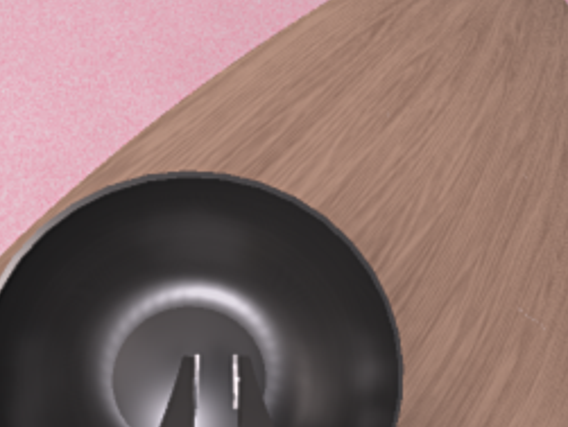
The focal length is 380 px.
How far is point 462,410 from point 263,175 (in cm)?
21.8

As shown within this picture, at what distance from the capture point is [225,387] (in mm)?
181

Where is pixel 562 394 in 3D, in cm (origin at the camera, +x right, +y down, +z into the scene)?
(28.3, 16.8, 27.9)

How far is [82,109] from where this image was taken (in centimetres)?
78.1

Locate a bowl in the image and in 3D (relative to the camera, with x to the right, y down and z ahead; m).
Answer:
[157,303], at (-0.063, 0.046, 0.180)

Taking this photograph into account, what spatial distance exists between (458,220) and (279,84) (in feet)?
0.533

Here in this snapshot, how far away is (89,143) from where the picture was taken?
0.767 metres

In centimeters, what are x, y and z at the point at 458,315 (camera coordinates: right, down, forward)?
(12.7, 7.0, 24.8)

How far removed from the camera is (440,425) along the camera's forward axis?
22.3 cm

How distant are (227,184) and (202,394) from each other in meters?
0.107

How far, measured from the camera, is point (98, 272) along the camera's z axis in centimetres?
16.2

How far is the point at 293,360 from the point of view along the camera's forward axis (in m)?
0.194

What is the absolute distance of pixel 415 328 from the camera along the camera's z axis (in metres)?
0.233

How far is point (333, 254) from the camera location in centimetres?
18.2
